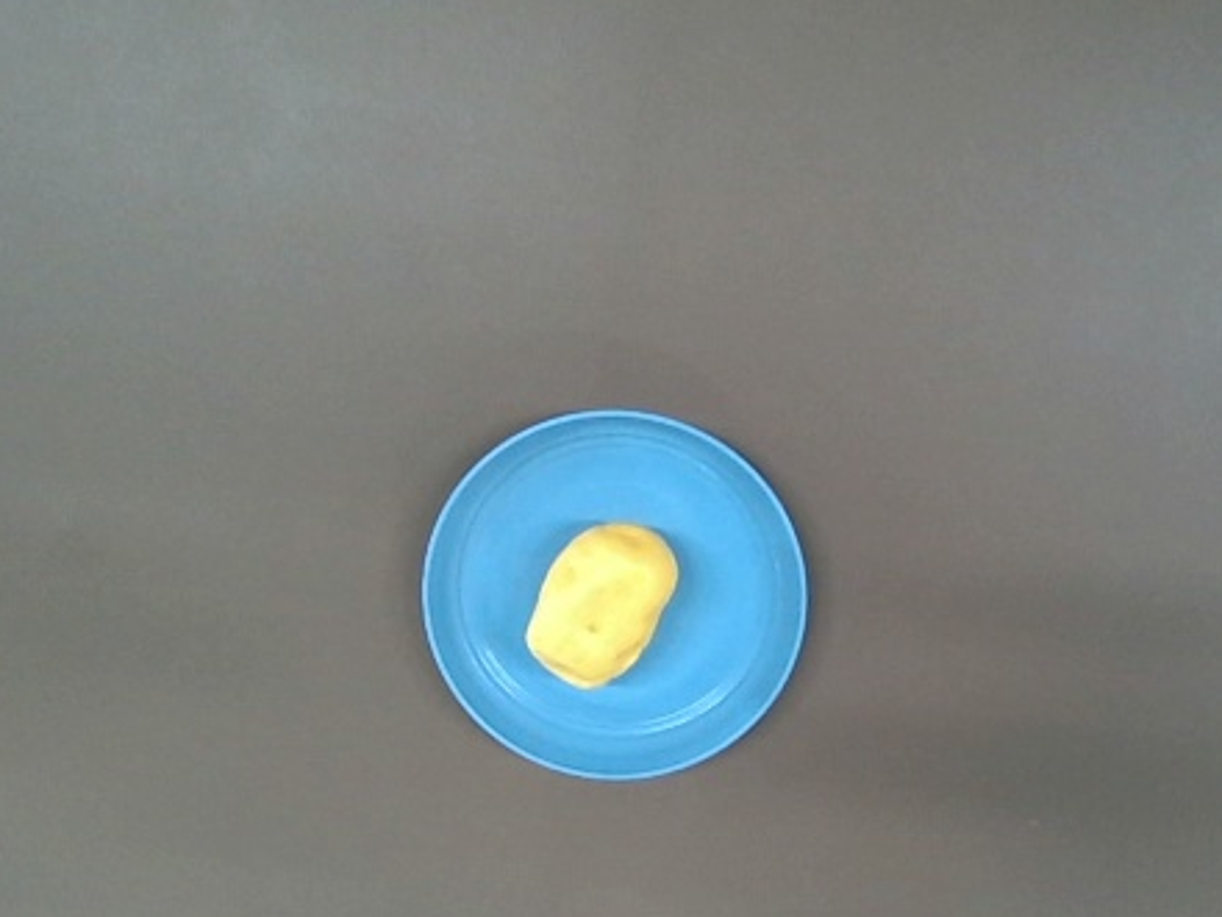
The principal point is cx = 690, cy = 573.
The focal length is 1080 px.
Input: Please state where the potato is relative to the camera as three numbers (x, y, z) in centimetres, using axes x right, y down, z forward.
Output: [-3.8, 0.4, 53.0]
